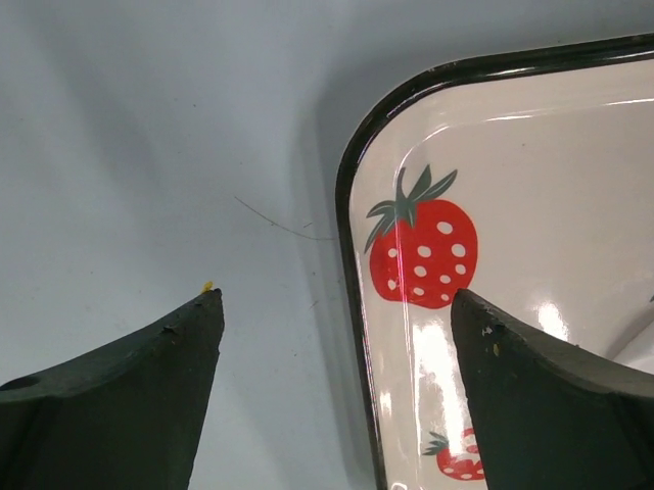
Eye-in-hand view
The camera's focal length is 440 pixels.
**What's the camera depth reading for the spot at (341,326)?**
0.199 metres or so.

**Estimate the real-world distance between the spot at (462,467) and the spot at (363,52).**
It's about 0.225 metres.

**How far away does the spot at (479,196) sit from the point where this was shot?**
0.163 metres or so.

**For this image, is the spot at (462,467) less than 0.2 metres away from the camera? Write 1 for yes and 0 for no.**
0

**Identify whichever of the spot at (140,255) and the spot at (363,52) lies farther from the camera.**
The spot at (140,255), it's more distant.

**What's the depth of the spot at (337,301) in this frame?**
I'd say 0.192 metres.

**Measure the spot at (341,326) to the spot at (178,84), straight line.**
I get 0.119 metres.

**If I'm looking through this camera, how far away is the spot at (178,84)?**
I'd estimate 0.148 metres.

